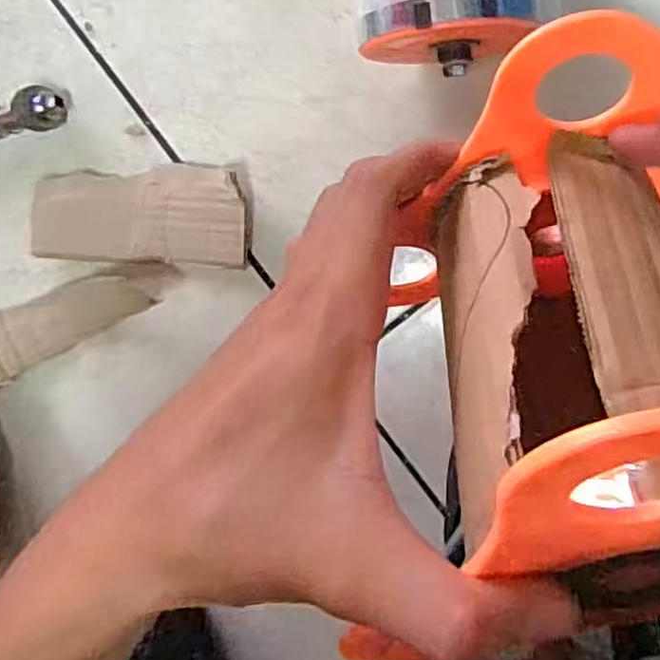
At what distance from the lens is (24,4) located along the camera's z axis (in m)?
0.52

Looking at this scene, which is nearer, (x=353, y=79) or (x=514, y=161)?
(x=514, y=161)

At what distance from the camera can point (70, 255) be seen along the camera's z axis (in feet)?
1.81

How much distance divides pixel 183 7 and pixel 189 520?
16.40 inches

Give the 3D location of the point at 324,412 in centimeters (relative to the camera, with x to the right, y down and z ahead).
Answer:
(0.0, 1.9, 19.6)

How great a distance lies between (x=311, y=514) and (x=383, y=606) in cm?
2.7

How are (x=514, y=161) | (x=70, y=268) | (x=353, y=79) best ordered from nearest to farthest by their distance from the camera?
(x=514, y=161), (x=353, y=79), (x=70, y=268)

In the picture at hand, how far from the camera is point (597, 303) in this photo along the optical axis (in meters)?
0.18

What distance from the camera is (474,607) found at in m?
0.17

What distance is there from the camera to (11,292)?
1.864 ft

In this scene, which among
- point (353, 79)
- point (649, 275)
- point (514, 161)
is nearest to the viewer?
point (649, 275)

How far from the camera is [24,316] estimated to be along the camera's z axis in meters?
0.57

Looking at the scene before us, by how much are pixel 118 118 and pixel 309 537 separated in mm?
424

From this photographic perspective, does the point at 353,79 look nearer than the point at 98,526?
No

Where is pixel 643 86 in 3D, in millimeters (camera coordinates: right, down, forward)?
(97, -74, 190)

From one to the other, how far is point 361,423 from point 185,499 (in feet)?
0.15

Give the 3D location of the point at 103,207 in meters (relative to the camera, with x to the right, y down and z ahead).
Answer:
(-0.159, -0.094, 0.532)

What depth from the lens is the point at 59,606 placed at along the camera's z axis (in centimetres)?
20.7

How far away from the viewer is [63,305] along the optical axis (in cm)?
56.4

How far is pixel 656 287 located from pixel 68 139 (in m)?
0.47

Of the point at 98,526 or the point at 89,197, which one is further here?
the point at 89,197

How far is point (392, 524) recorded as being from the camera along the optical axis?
184 mm

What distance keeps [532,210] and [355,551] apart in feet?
0.34
